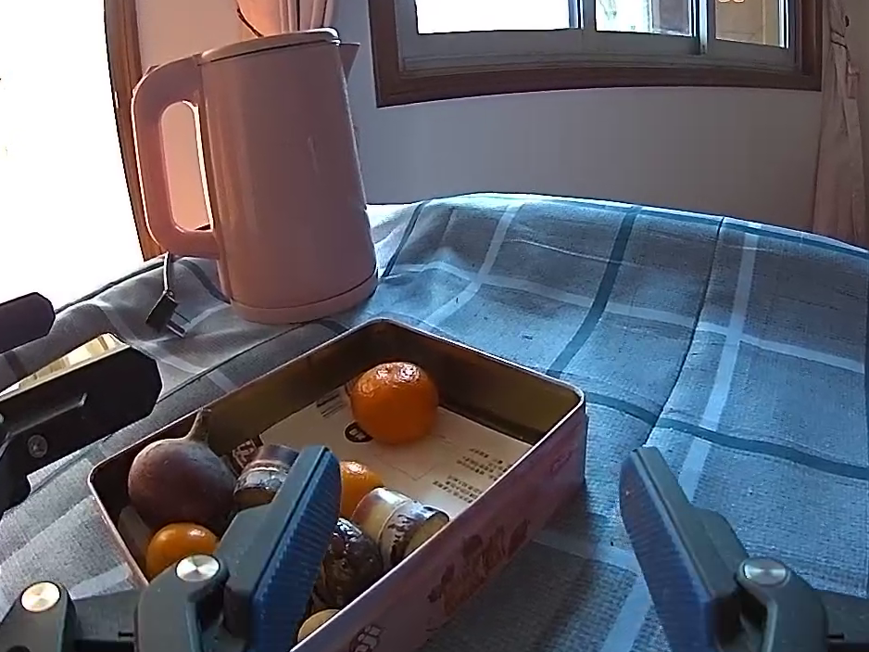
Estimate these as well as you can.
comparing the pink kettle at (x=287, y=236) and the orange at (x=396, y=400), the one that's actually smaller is the orange.
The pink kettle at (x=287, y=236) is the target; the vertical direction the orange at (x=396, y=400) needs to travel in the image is up.
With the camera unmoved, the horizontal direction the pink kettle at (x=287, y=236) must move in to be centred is right.
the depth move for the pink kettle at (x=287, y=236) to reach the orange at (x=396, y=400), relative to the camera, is closer
